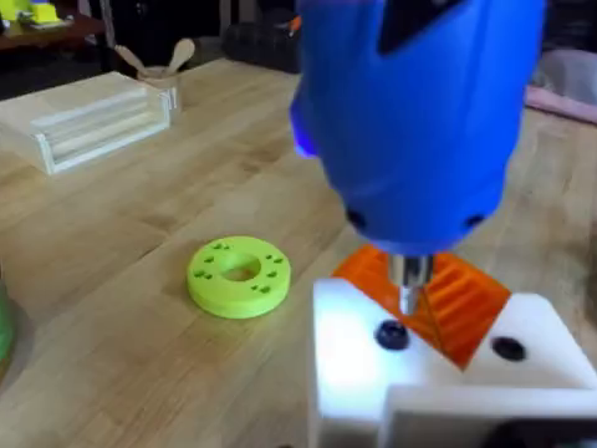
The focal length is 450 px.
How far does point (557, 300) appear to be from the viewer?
423mm

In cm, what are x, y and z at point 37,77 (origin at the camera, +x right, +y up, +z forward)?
(-180.5, 101.1, 311.4)

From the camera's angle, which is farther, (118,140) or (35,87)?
(35,87)

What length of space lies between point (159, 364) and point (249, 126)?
430 millimetres

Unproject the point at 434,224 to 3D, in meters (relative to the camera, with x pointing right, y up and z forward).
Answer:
(0.031, 0.000, 0.103)

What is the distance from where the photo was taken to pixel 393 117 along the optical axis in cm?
8.9

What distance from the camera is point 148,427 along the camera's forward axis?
0.964ft

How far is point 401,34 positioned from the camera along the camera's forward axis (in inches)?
3.21

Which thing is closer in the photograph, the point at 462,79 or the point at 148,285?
the point at 462,79

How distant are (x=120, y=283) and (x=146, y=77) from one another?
1.239ft

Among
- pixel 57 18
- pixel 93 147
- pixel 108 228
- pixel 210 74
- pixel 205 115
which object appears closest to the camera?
pixel 108 228

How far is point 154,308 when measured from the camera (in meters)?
0.377

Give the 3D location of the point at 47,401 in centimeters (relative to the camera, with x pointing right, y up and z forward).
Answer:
(-17.0, -12.0, 30.3)

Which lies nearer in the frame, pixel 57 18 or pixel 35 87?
pixel 57 18

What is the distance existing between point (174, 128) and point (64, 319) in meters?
0.366

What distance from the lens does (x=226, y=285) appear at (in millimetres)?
377

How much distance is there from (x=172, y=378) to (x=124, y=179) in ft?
0.963

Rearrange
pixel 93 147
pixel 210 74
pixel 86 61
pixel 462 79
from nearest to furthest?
1. pixel 462 79
2. pixel 93 147
3. pixel 210 74
4. pixel 86 61

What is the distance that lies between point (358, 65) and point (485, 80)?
0.077ft

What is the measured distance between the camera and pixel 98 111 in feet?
1.932

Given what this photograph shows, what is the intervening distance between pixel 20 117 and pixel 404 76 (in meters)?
0.584

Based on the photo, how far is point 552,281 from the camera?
44.4cm

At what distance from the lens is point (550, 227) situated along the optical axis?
20.58 inches
